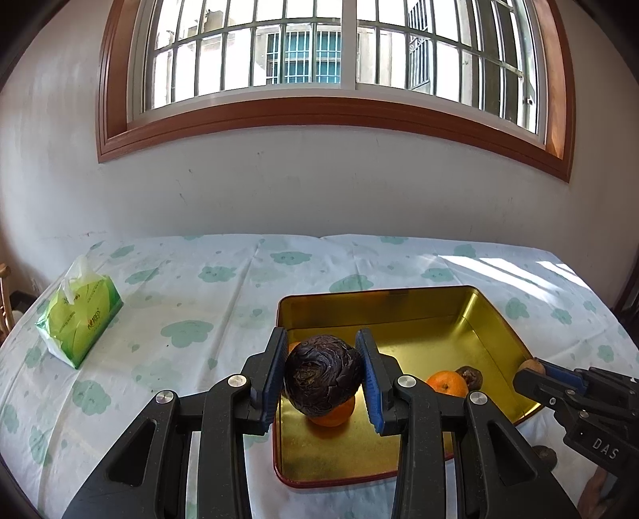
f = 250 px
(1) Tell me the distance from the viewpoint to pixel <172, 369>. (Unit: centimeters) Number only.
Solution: 20.7
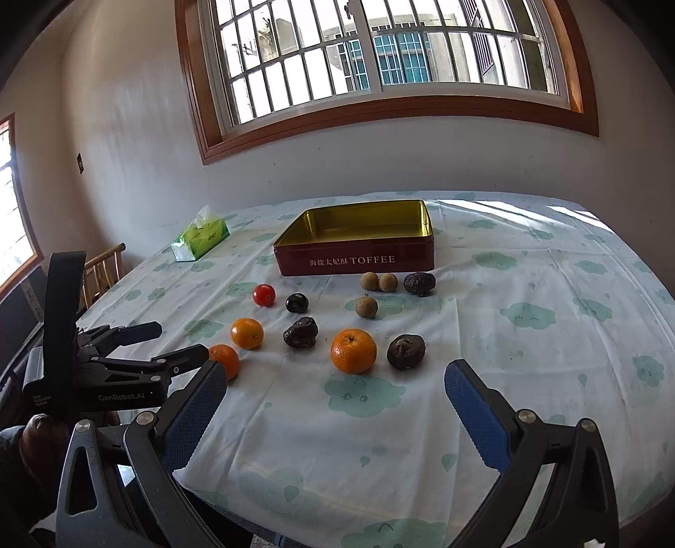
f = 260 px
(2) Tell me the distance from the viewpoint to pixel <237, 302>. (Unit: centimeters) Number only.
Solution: 36.4
